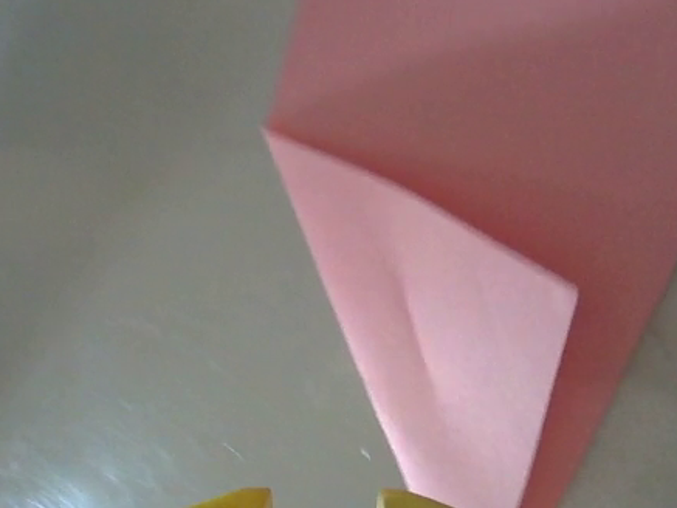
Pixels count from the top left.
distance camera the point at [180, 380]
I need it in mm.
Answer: That's 186 mm.
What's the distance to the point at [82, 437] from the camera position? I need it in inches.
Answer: The depth is 8.6 in.
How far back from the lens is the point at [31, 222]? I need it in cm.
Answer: That's 21.9 cm.
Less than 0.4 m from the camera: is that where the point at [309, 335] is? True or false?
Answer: true
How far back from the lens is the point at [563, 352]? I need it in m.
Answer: Depth: 0.124 m.
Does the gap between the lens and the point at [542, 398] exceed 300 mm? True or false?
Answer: false
